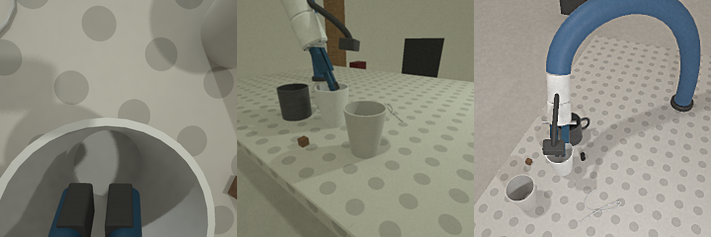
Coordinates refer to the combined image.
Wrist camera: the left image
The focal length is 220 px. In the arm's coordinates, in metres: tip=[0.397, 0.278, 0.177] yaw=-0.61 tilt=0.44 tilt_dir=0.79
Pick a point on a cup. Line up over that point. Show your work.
Cup: at (100, 165)
Going straight down, the gripper lands at: (105, 152)
Error right in the image ≈ -0.004 m
Error up in the image ≈ -0.010 m
Image right, in the arm's axes = (cos(yaw), sin(yaw)) = (cos(-0.61), sin(-0.61)) = (0.820, -0.573)
Image up, in the arm's axes = (-sin(yaw), cos(yaw)) = (0.573, 0.820)
Move = error right × image right + error up × image up = -0.004 × (0.820, -0.573) + (-0.010) × (0.573, 0.820) = (-0.009, -0.006) m
Goal = tip + move = (0.397, 0.278) + (-0.009, -0.006) = (0.388, 0.272) m
Length of the move = √((-0.009)² + (-0.006)²) = 0.011 m
Lined up before moving (within 0.02 m)? 0.011 < 0.02, so yes
